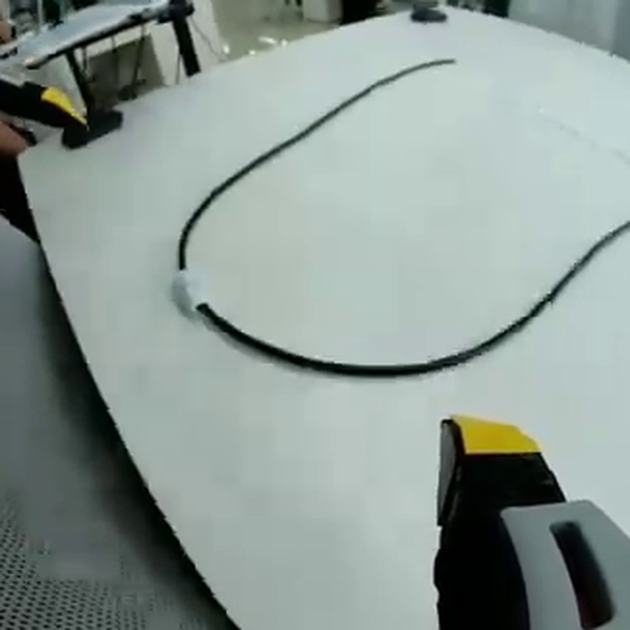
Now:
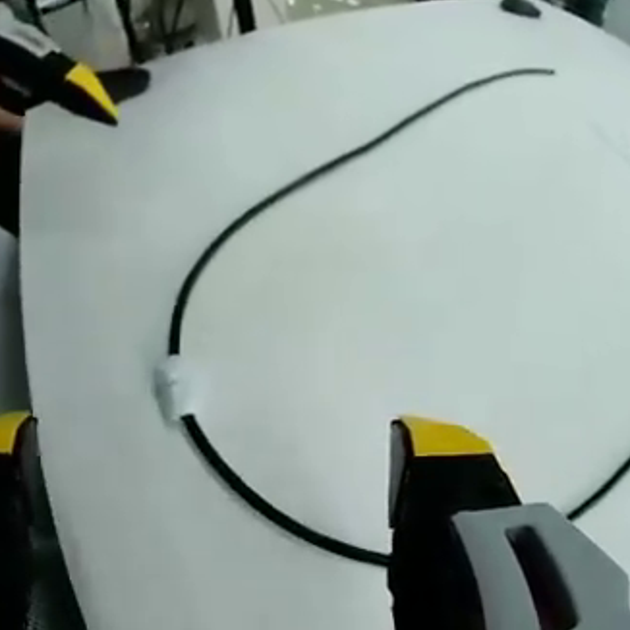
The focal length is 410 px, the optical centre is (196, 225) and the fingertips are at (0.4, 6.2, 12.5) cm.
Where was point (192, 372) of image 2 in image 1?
[200, 275]
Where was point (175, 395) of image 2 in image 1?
[190, 293]
